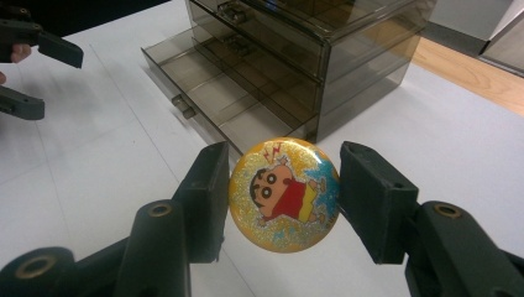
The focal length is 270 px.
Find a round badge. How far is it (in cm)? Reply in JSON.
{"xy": [284, 176], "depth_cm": 8.5}
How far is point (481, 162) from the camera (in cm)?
22.9
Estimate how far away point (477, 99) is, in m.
0.28
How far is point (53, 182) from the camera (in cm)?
24.5
